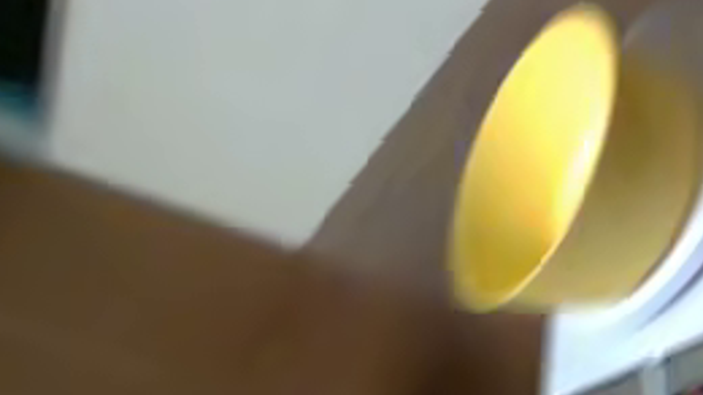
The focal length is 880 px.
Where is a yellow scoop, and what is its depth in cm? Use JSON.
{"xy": [550, 152], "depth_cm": 37.6}
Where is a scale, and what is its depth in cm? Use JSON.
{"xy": [701, 374], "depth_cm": 29.3}
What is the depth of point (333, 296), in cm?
89.1
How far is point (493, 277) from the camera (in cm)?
35.9
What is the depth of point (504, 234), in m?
0.381
